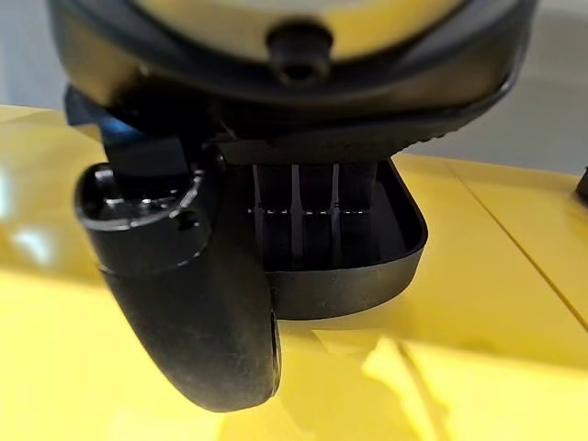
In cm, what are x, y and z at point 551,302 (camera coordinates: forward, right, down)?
(17.1, 15.9, 4.4)

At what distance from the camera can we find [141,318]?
0.201 feet

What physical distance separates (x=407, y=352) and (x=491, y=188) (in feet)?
0.868

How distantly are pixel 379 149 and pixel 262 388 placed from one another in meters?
0.075

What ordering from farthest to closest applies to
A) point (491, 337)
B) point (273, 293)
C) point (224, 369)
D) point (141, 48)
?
point (491, 337), point (273, 293), point (224, 369), point (141, 48)

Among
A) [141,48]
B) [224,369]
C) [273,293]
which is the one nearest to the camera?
[141,48]

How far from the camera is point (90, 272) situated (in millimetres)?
171

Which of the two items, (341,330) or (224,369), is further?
(341,330)

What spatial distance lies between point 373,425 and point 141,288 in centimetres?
10.4

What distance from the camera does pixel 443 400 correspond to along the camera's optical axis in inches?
4.68

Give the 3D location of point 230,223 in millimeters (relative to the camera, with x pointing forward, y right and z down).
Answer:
(65, -15, -2)

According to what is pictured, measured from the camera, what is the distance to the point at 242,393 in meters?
0.079

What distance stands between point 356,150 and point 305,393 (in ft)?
0.331

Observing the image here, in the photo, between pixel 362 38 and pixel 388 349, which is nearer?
pixel 362 38

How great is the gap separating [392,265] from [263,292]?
0.059 meters

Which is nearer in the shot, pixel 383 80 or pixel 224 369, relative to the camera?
pixel 383 80

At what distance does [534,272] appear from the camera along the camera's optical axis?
7.63 inches

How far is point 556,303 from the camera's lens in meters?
0.171

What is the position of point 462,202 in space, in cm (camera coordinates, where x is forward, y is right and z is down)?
(28.1, 17.0, -2.9)

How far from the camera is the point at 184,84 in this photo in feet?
0.165

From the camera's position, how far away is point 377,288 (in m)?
0.113

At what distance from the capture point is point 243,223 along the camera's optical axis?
0.228 feet

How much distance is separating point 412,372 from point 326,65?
13.1cm
